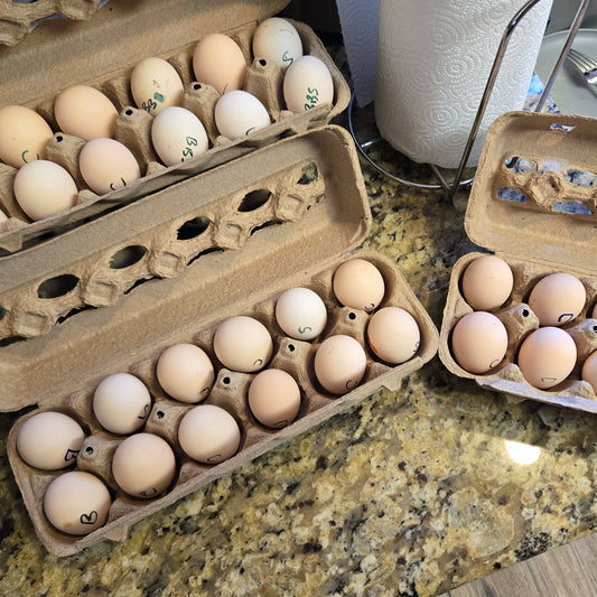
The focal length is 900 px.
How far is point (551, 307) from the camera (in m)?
0.651
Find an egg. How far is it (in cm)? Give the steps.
Position in the image: (49, 440)
Endpoints: (17, 444), (84, 437)
Size in the image = √((84 - 17)² + (444 - 437)²) = 67 px
Actual size ≈ 4.6 cm
Depth = focal length × actual size / size in the image = 900 × 4.6 / 67 = 61.8 cm
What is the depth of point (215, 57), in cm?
66.4
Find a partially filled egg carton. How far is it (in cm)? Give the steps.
Position in the image: (223, 399)
Endpoints: (28, 506), (418, 301)
Size in the image = √((418 - 28)² + (506 - 301)²) = 441 px
Actual size ≈ 30.5 cm
Depth = focal length × actual size / size in the image = 900 × 30.5 / 441 = 62.2 cm
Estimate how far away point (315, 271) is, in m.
0.676
